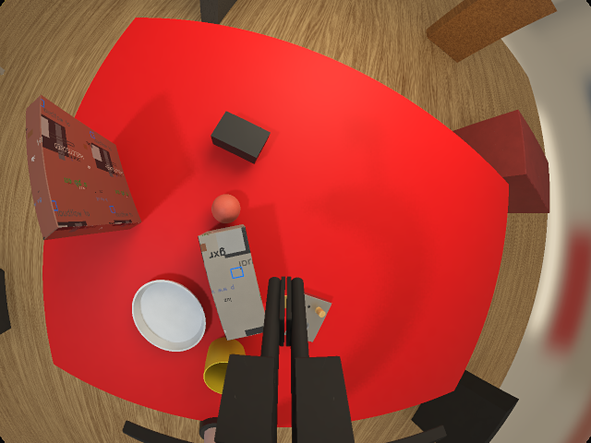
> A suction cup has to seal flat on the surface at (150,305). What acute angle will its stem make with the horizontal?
90 degrees.
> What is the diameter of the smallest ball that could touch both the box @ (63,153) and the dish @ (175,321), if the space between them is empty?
8.3 cm.
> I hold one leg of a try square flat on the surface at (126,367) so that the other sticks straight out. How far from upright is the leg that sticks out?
0 degrees.
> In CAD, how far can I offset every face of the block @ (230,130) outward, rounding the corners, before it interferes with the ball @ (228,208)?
5.8 cm.
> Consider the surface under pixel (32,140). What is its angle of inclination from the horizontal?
0 degrees.
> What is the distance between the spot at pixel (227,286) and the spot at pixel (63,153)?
22.6 cm.
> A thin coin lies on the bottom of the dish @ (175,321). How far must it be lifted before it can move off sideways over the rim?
1.7 cm.
